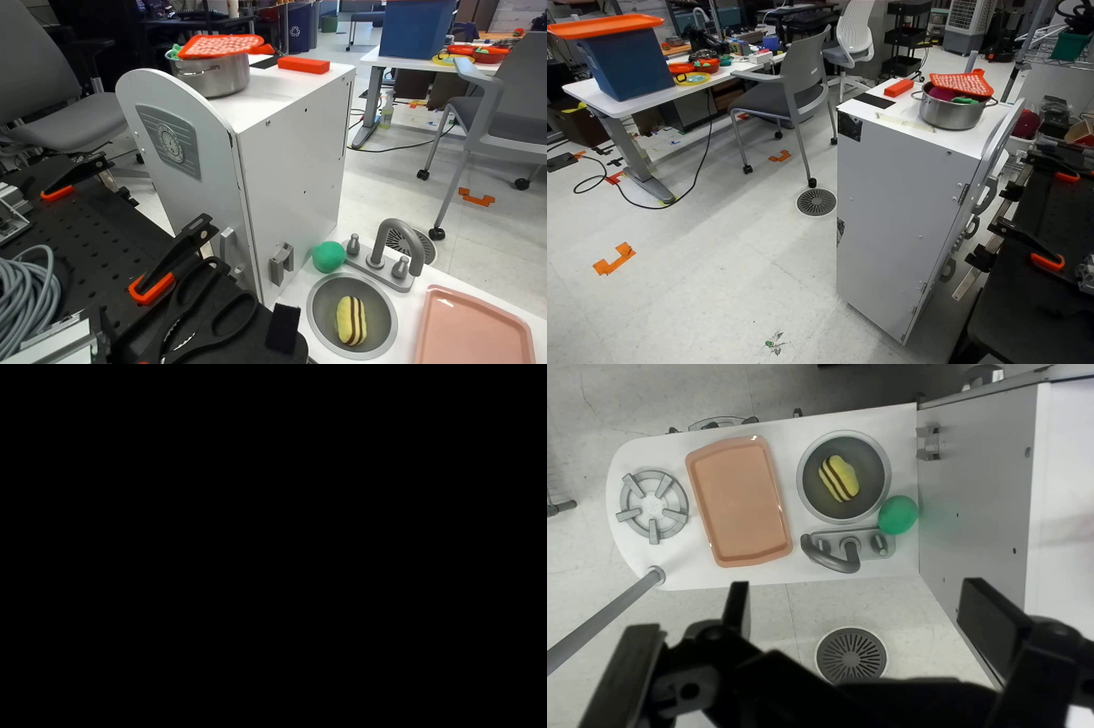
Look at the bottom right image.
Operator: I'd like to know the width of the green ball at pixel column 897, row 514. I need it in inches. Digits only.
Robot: 2.4
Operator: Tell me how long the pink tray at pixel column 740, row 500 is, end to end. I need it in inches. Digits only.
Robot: 9.1
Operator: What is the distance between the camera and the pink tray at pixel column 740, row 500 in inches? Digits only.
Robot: 27.6
